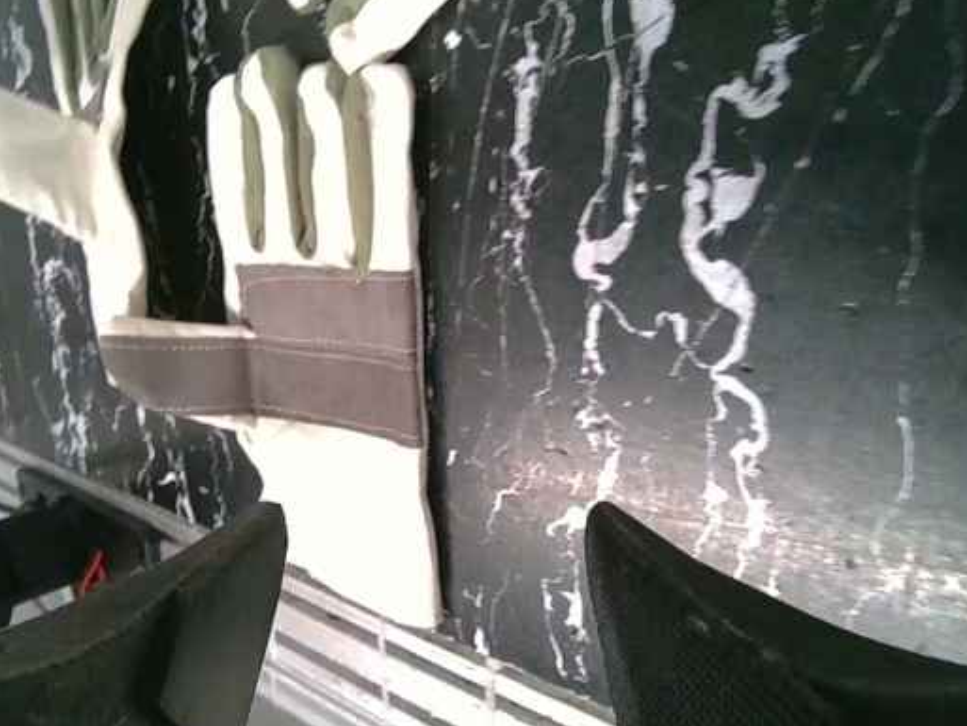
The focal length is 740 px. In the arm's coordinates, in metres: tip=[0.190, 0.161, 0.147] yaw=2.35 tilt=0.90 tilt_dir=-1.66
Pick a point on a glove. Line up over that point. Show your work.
Glove: pixel (315, 364)
Going straight down, the gripper lands at: (693, 409)
Offset right in the picture ≈ -0.180 m
Offset up in the picture ≈ -0.002 m
Picture right, in the arm's axes = (cos(yaw), sin(yaw)) = (cos(2.35), sin(2.35)) = (-0.703, 0.711)
Picture up, in the arm's axes = (-sin(yaw), cos(yaw)) = (-0.711, -0.703)
Move = offset right × picture right + offset up × picture up = -0.180 × (-0.703, 0.711) + (-0.002) × (-0.711, -0.703) = (0.128, -0.127) m
Goal = tip + move = (0.190, 0.161) + (0.128, -0.127) = (0.318, 0.034) m
Length of the move = √(0.128² + (-0.127)²) = 0.180 m
Lined up before the move (within 0.02 m)? 0.180 ≥ 0.02, so no
